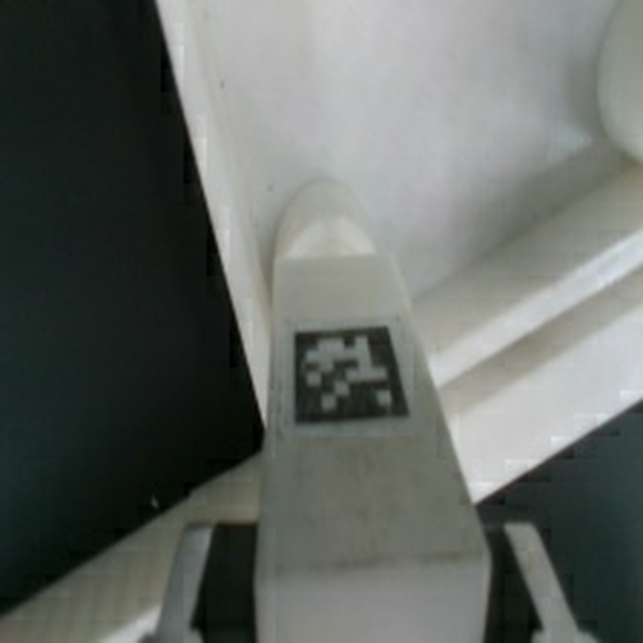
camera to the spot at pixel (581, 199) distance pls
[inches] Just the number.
6.4

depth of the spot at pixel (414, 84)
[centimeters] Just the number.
14.7

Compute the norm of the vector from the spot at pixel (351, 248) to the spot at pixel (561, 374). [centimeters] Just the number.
7.2

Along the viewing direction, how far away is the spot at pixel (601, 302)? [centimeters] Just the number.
14.2

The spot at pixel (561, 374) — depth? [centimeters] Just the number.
14.5

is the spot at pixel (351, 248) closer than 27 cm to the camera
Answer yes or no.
Yes

